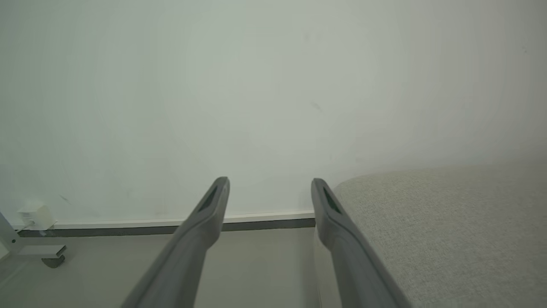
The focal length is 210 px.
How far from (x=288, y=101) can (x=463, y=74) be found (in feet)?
1.49

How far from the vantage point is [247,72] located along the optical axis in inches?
20.93

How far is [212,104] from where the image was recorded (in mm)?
570

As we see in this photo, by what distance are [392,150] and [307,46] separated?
0.38m

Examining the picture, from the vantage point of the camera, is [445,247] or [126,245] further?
[126,245]

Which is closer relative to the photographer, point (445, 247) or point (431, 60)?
point (445, 247)

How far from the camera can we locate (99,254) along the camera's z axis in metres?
0.73

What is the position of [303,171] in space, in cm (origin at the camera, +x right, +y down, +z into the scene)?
(9.7, 0.3, 66.0)

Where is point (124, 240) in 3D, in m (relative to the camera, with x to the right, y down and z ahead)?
(-0.562, 0.266, 0.783)

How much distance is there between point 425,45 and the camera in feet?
1.60

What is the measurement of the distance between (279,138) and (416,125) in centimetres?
39.1

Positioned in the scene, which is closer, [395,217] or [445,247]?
[445,247]

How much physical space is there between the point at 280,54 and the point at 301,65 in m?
0.06

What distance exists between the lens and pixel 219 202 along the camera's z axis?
0.09 meters

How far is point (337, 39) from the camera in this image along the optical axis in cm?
49.1

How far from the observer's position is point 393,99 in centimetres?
55.0

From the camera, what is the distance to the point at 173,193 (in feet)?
2.34

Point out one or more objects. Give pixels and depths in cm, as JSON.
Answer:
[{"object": "seat", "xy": [449, 223], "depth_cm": 25.6}]
